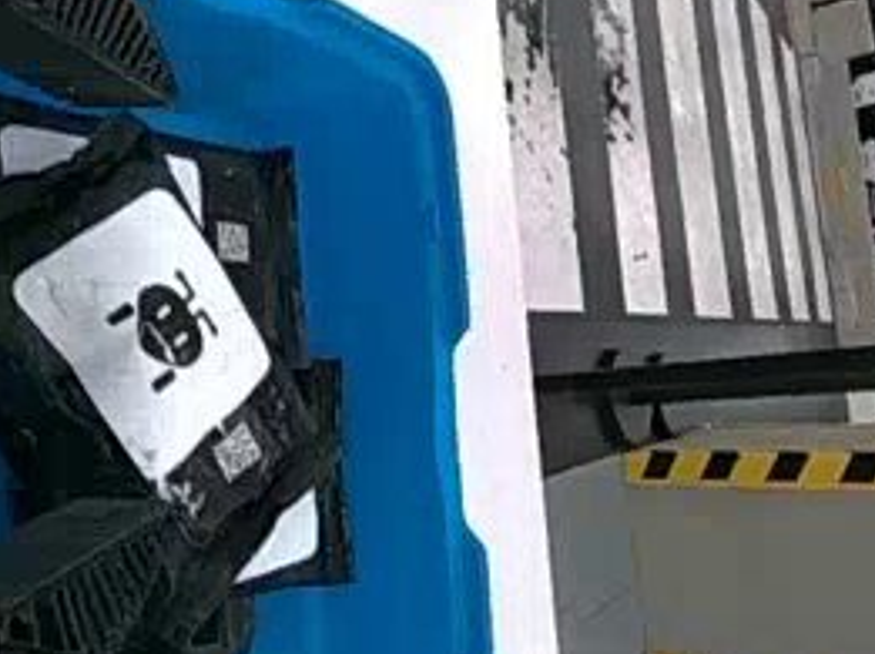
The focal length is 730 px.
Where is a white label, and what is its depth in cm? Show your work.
Location: (125, 296)
Endpoints: (84, 234), (221, 420)
Size in the image = √((221 − 84)² + (420 − 234)²) = 231 px
Actual size ≈ 6.4 cm
Depth = focal length × actual size / size in the image = 730 × 6.4 / 231 = 20.2 cm
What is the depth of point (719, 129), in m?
3.77
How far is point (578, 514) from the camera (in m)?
2.07
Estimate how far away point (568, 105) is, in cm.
237.0
